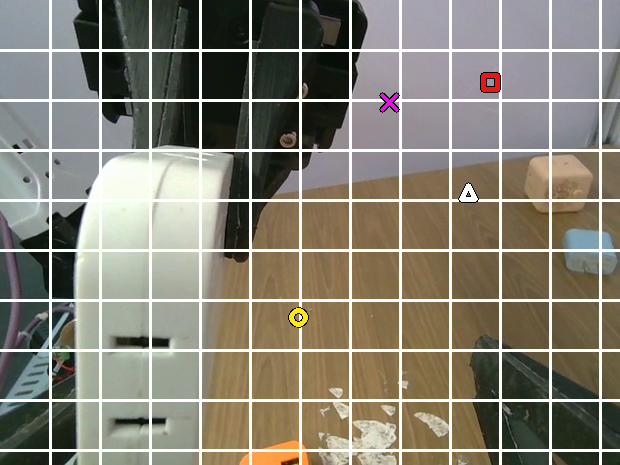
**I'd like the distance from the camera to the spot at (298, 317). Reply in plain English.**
Maybe 0.409 m.

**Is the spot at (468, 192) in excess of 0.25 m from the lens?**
Yes.

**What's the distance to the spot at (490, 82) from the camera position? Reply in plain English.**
Roughly 0.609 m.

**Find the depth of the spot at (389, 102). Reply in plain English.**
Close to 0.618 m.

